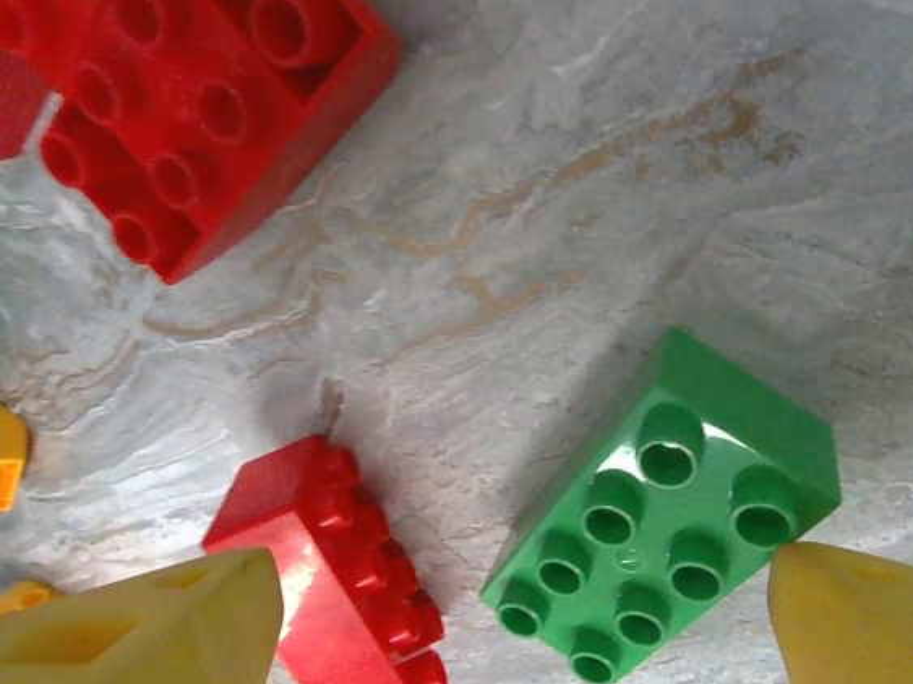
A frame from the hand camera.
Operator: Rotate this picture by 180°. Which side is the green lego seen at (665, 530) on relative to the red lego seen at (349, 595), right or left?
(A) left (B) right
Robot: A
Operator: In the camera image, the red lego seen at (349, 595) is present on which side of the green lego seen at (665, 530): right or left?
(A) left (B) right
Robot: A
